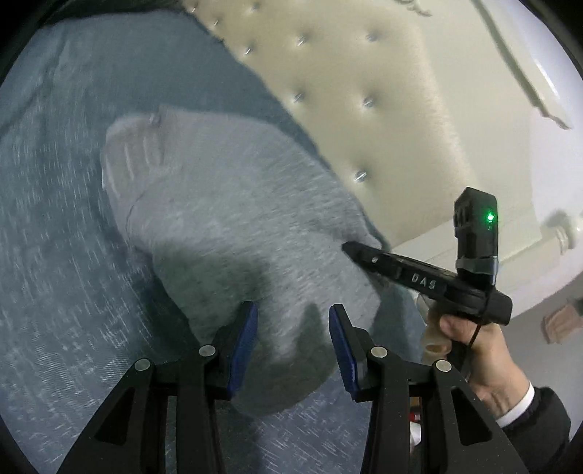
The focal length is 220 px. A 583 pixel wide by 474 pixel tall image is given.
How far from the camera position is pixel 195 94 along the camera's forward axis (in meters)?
0.242

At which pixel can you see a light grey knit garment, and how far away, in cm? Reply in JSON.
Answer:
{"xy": [233, 226], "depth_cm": 14.2}

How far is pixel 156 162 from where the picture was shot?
0.139 meters

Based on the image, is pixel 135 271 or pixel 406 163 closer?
pixel 135 271

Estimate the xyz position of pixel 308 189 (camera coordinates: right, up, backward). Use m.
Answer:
(0.015, 0.052, -0.196)

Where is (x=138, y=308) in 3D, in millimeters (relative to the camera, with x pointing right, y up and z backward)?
(-102, -40, -121)

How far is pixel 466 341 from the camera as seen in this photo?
5.29 inches

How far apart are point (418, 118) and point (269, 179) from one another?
11.38 inches

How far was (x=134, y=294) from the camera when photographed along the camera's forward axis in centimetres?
12.3

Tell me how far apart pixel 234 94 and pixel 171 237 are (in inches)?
11.54

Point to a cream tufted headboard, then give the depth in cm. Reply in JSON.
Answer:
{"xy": [364, 91], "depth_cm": 30.3}

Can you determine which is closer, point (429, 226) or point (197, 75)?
point (197, 75)

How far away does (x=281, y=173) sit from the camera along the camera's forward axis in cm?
19.1

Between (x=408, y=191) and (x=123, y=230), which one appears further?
(x=408, y=191)

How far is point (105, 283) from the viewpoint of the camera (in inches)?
4.40

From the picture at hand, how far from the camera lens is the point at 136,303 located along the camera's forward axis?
0.396ft

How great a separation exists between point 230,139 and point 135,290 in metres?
0.148

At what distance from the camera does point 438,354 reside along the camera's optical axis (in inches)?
6.36

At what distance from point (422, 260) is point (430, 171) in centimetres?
17.2
